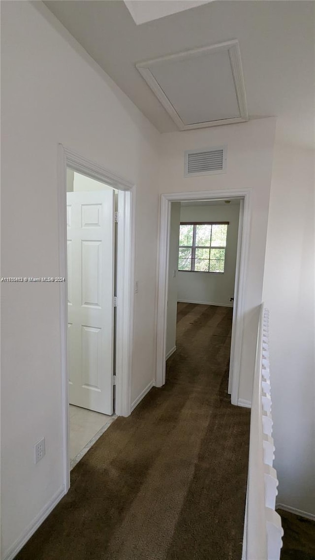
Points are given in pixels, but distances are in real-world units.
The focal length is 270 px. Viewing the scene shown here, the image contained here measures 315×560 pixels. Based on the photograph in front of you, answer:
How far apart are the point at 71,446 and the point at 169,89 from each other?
9.35 feet

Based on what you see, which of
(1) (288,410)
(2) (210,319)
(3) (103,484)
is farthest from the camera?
(2) (210,319)

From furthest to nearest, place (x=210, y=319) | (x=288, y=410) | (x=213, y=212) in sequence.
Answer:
(x=213, y=212), (x=210, y=319), (x=288, y=410)

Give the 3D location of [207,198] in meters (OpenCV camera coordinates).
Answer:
(0.50, -0.81, 2.65)

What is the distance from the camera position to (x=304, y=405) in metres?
3.66

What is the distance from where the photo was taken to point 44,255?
1387 millimetres

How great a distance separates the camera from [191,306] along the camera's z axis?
7.29 metres

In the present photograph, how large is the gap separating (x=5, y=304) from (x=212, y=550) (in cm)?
166

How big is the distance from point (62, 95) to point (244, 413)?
292 cm

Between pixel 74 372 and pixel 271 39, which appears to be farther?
pixel 74 372

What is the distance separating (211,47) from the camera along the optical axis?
1.54 m

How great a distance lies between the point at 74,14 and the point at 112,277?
64.6 inches

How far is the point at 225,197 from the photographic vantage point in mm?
2617

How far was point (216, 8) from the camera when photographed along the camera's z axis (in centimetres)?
129

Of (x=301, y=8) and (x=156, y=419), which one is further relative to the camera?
(x=156, y=419)

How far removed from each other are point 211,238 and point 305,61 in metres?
5.76

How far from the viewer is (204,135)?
8.53 feet

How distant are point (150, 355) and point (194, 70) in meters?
2.53

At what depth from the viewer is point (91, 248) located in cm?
237

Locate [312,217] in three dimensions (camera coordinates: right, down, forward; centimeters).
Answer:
(193, -78, 331)

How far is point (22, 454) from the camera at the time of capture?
1346 mm

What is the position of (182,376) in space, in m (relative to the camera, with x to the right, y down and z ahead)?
(0.31, 1.20, 3.32)

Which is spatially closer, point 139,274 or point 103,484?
point 103,484
